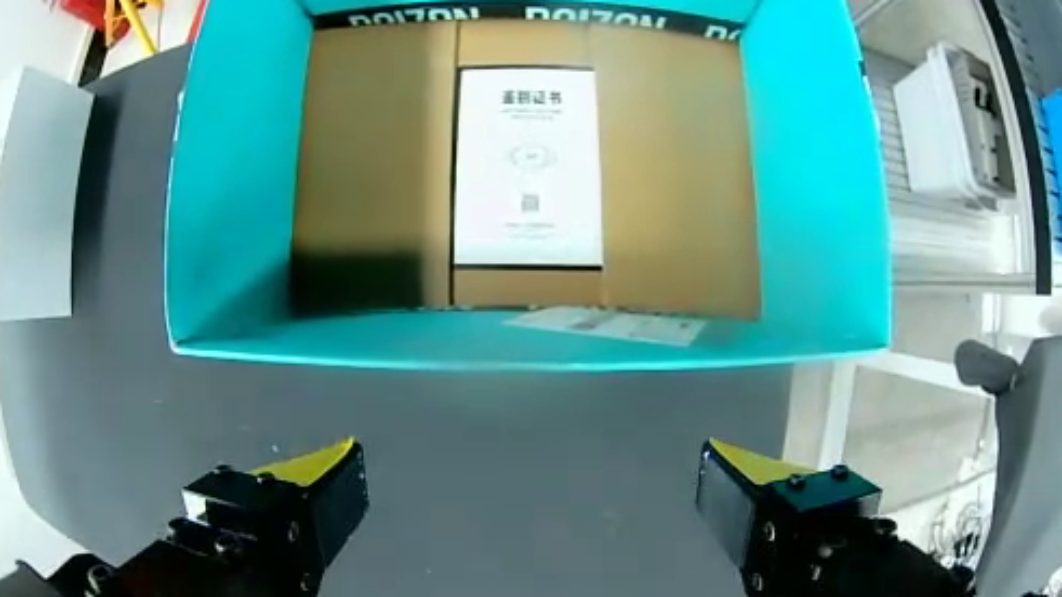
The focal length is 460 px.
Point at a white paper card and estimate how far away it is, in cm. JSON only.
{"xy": [526, 193], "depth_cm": 34.5}
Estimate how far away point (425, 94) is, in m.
0.34
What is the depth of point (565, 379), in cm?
34.9
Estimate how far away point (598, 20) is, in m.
0.33
